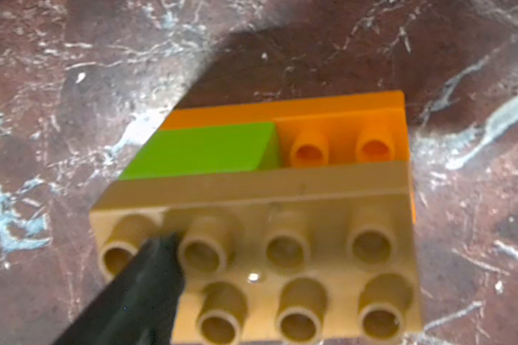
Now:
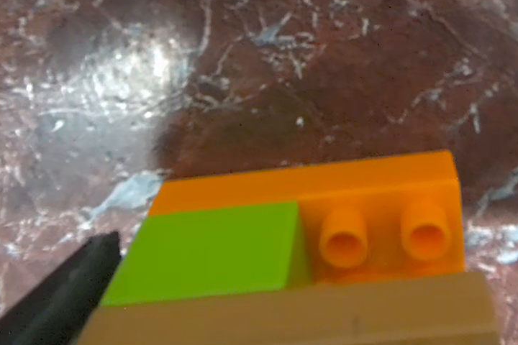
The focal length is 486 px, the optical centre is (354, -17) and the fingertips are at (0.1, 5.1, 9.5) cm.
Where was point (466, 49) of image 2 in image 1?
out of view
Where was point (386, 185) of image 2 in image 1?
[344, 111]
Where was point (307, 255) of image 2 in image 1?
[279, 159]
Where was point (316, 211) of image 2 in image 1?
[288, 131]
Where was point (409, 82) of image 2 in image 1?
[346, 13]
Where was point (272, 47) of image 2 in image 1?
out of view
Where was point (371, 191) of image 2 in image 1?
[331, 116]
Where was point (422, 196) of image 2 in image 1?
[374, 120]
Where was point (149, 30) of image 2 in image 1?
out of view
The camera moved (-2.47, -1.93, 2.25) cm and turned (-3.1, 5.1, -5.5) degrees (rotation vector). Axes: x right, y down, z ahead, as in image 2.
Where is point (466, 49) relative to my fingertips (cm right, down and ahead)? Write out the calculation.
In image 1: out of view, so can't triangulate
Depth: about 9.8 cm
Right of the camera = (x - centre x) * depth / focal length = (466 - 354) * 9.8 / 486 = 2.3 cm
Down from the camera = (y - centre y) * depth / focal length = (49 - (-17)) * 9.8 / 486 = 1.3 cm
From the fingertips = (right, down, depth) - fingertips = (2.3, 1.3, 9.8) - (0.1, 5.1, 9.5) = (2.2, -3.8, 0.3) cm
Between the fingers? no
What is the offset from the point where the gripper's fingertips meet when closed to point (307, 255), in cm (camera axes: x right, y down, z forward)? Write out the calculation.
In image 1: (279, 159)
Lens distortion: small
Corrected for the turn = (279, 159) rotated by (3.1, -5.1, 5.5) degrees = (220, 123)
Shift in y = 123 - 255 = -132 px
Pixels from centre = 123 - (-17) = 140 px
Depth = (focal length * move down - pixels from centre * move ahead) / shift = (486 * (-1.93) - 140 * 2.25) / (-132) = (-937.98 - 315) / (-132) = -1252.98 / (-132) = 9.5 cm
Right of the camera: about -0.9 cm
Down from the camera: about 5.0 cm
From the fingertips = (right, down, depth) - fingertips = (-0.9, 5.0, 9.5) - (0.1, 5.1, 9.5) = (-1.0, -0.1, 0.0) cm
Between the fingers? yes
